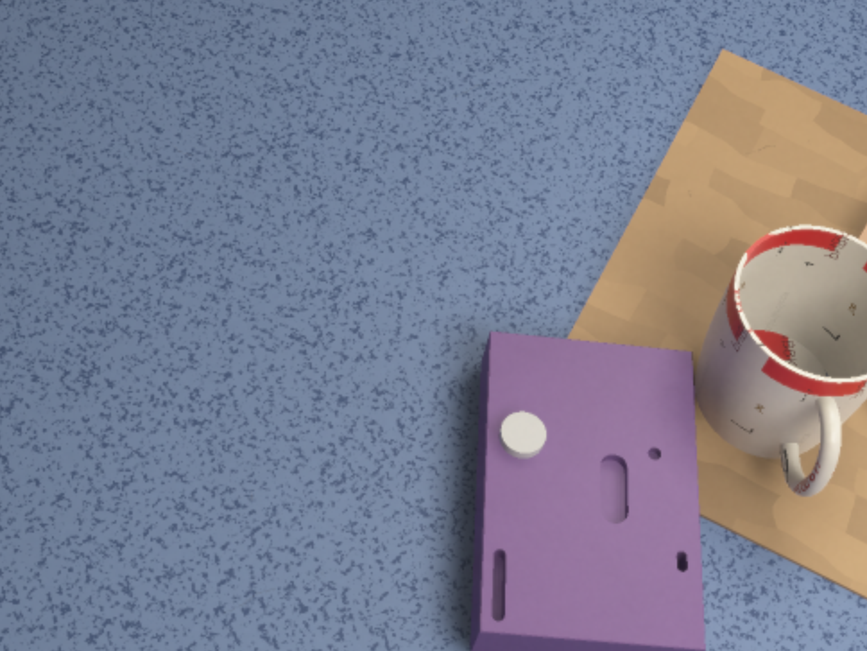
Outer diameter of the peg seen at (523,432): 0.9 in
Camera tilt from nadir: 31°
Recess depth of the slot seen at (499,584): 0.4 in
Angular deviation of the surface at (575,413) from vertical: 90°
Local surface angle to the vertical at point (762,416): 3°
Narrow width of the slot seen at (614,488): 0.6 in
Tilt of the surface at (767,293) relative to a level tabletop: 86°
